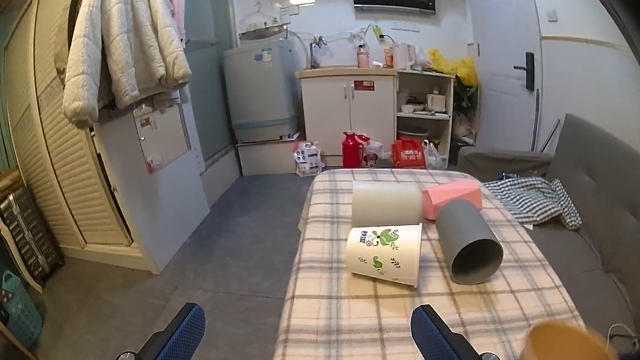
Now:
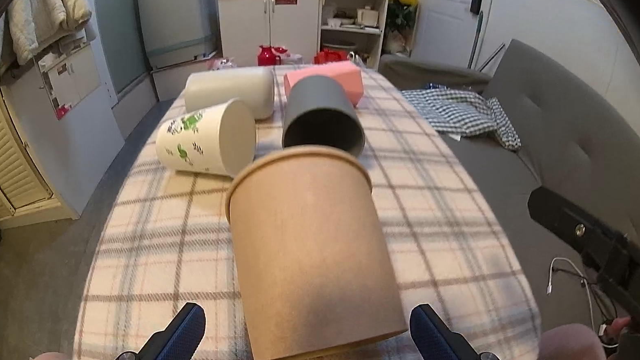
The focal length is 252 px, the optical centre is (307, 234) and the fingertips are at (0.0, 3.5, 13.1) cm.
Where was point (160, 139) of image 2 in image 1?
[351, 247]
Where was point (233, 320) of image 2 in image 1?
out of view
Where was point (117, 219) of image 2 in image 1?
[302, 312]
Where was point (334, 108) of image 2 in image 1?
[490, 238]
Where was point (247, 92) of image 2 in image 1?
[408, 209]
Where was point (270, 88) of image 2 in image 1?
[420, 203]
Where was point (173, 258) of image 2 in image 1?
[377, 351]
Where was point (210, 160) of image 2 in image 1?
[405, 273]
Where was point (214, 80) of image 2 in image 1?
[378, 193]
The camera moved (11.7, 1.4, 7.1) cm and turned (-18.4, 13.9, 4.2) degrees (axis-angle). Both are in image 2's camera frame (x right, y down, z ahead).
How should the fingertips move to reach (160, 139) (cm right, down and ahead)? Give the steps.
Same point in image 1: (351, 247)
Lens distortion: too large to triangulate
Estimated depth ≈ 19.4 cm
Right of the camera ≈ -13.8 cm
Down from the camera ≈ -8.8 cm
From the fingertips = (right, down, depth) - fingertips = (-13.8, -8.8, 19.4) - (0.0, 3.5, 13.1) = (-13.8, -12.3, 6.3) cm
If I closed now, would that point be between the fingertips? no
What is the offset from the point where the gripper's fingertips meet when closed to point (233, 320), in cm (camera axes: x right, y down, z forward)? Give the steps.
Same point in image 1: out of view, so can't triangulate
Estimated depth ≈ 15.0 cm
Right of the camera ≈ -4.8 cm
Down from the camera ≈ 5.5 cm
From the fingertips = (right, down, depth) - fingertips = (-4.8, 5.5, 15.0) - (0.0, 3.5, 13.1) = (-4.8, 2.0, 1.9) cm
If I closed now, would that point be between the fingertips? no
